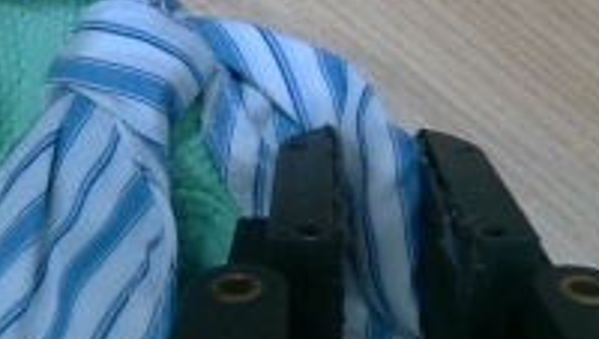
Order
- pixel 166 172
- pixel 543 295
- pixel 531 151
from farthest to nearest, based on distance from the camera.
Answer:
pixel 531 151
pixel 166 172
pixel 543 295

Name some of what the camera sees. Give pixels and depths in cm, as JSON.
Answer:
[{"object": "knot", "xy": [136, 40], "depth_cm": 9.1}]

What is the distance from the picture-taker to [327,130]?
91 mm

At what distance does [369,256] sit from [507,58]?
0.051 meters

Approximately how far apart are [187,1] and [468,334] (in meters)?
0.083

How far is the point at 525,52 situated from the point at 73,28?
7.9 cm

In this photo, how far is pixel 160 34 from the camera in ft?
0.301

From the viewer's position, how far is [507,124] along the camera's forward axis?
115 millimetres

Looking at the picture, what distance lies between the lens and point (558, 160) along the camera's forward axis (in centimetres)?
11.2

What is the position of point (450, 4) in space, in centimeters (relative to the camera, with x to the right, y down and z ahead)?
(2.9, -3.1, 12.1)

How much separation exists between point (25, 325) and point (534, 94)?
0.090 meters

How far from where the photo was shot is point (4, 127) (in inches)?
4.47

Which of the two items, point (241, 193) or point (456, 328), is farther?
point (241, 193)

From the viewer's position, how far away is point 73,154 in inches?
3.44

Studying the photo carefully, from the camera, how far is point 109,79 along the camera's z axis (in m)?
0.089

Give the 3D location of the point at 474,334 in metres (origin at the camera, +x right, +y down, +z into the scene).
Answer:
(0.019, 0.018, 0.071)

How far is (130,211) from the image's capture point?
0.084 meters

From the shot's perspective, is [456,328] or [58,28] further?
[58,28]
